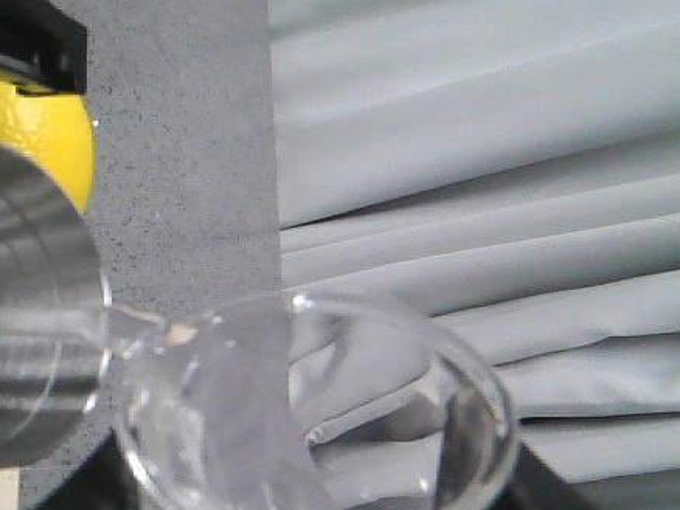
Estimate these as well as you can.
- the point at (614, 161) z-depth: 61 cm
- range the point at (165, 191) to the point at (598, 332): 31 cm
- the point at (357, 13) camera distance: 72 cm
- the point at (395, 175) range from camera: 64 cm
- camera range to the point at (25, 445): 11 cm
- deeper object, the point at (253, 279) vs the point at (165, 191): The point at (253, 279)
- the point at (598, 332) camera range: 53 cm
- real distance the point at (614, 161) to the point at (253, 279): 30 cm
